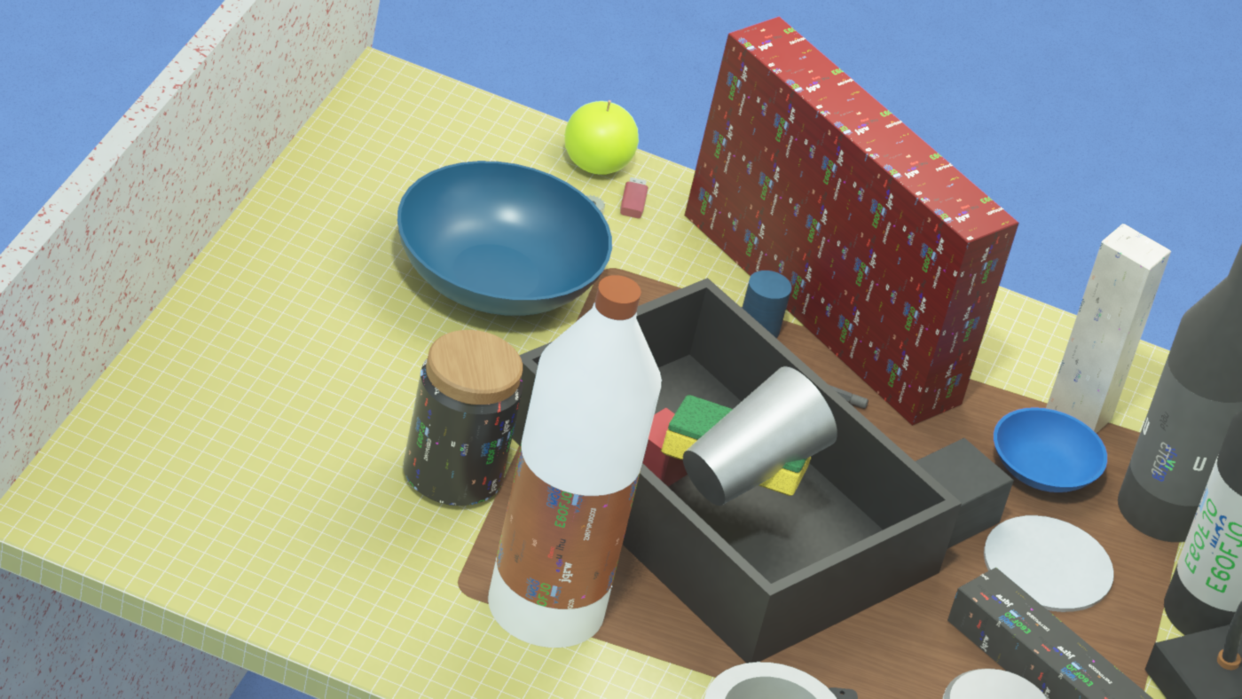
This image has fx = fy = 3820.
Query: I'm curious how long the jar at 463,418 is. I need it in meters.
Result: 0.14 m
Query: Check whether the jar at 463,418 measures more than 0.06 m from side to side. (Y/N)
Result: Y
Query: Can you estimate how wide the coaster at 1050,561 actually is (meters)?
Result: 0.10 m
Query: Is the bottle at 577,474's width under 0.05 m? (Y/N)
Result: N
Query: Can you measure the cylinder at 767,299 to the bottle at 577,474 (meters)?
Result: 0.44 m
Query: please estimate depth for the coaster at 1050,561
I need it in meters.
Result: 2.98 m
